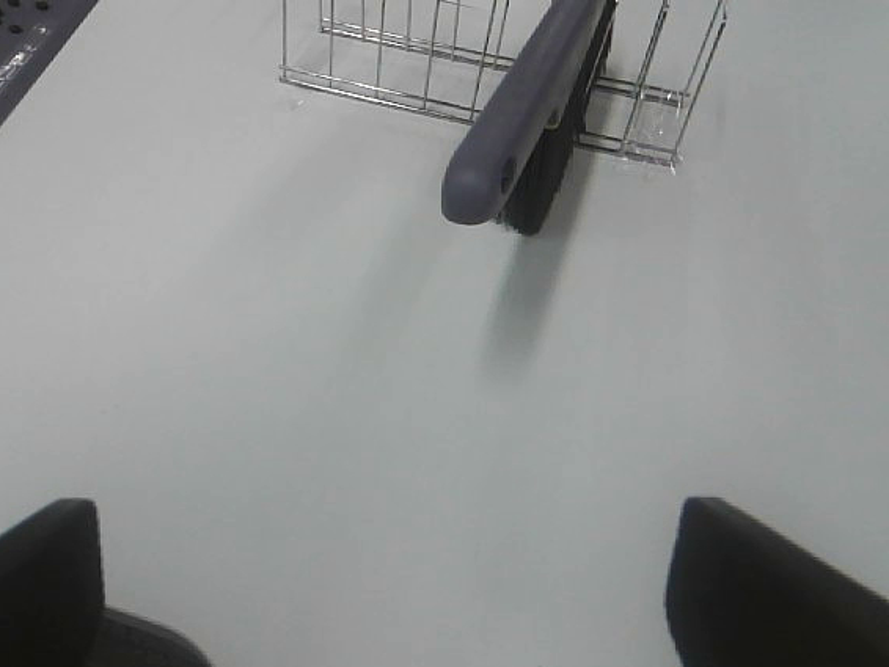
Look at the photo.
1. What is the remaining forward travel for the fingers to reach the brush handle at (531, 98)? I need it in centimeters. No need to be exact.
28cm.
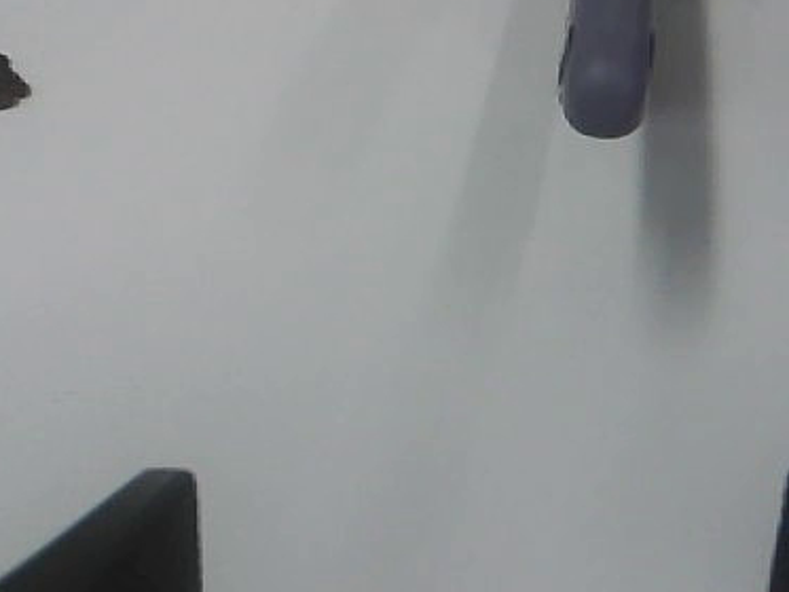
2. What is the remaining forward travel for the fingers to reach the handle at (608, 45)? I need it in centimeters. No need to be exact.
21cm.
